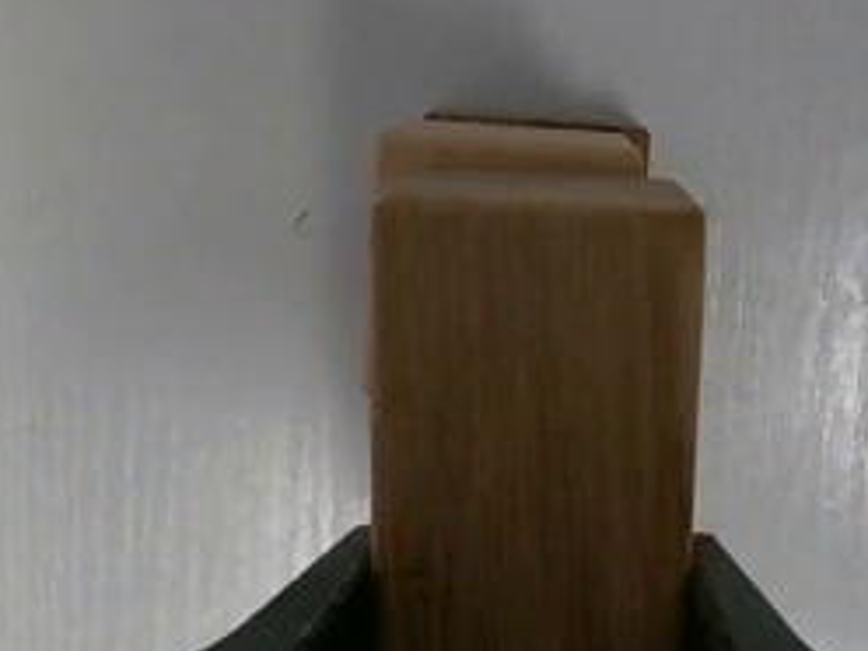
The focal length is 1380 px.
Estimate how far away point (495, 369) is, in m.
0.121
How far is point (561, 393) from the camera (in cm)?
12.2
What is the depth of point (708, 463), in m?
0.205
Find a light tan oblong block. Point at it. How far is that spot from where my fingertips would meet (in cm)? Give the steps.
Where the fingertips would meet: pixel (532, 557), depth ≈ 14.9 cm
Light tan oblong block: pixel (533, 295), depth ≈ 12.0 cm
Ahead = object depth - fingertip depth = 12.0 - 14.9 = -2.9 cm
Right of the fingertips ≈ 0.1 cm
Down from the fingertips ≈ -2.6 cm
Straight-line distance = sqrt(ahead^2 + right^2 + down^2) = sqrt((-2.9)^2 + 0.1^2 + (-2.6)^2) = 3.9 cm
